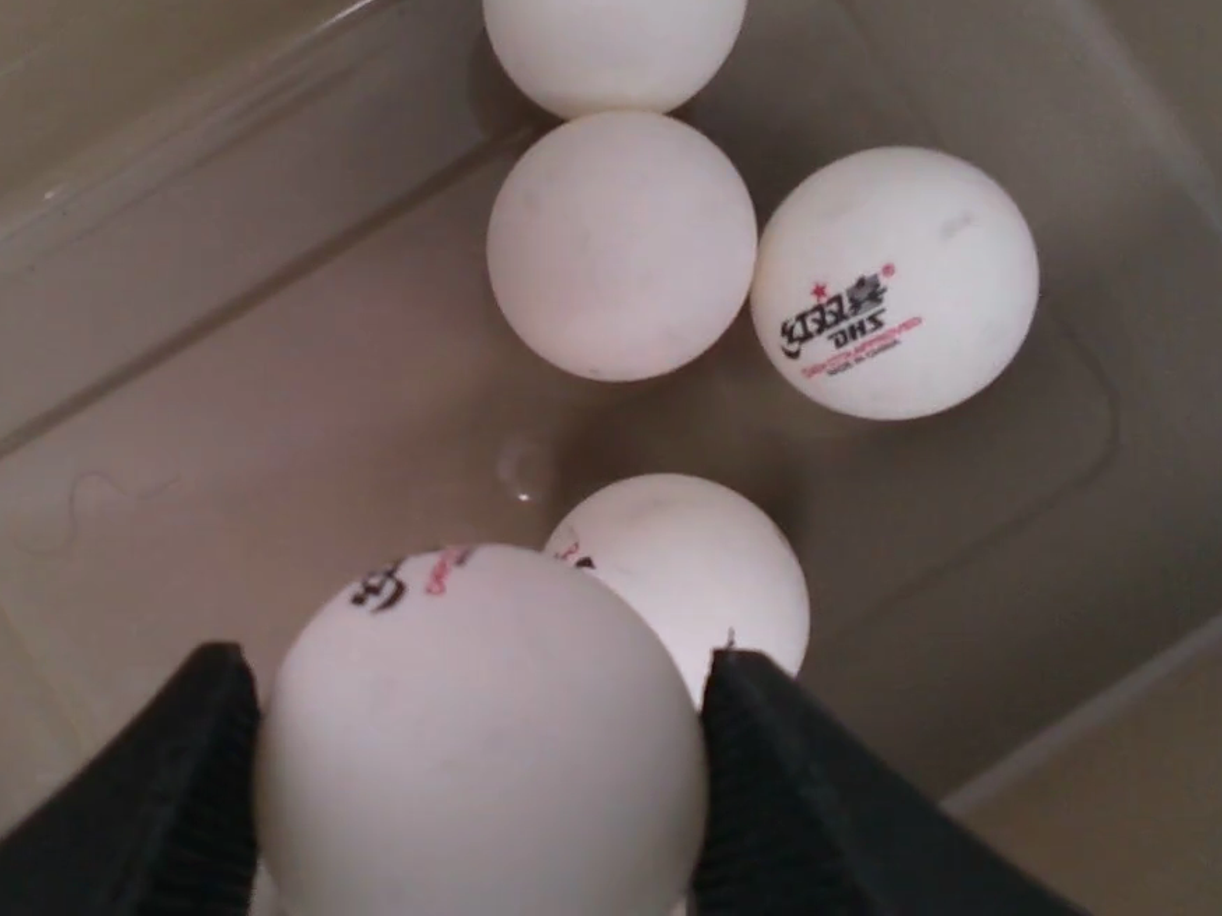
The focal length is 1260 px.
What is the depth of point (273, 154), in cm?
19.7
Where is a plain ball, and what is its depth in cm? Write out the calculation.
Position in the image: (623, 219)
Edges: (488, 246), (756, 246)
Size in the image = 756 - 488 = 268 px
Actual size ≈ 3.8 cm
Depth = focal length × actual size / size in the image = 1260 × 3.8 / 268 = 17.9 cm
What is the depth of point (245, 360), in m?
0.20
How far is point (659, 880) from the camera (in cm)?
9.5
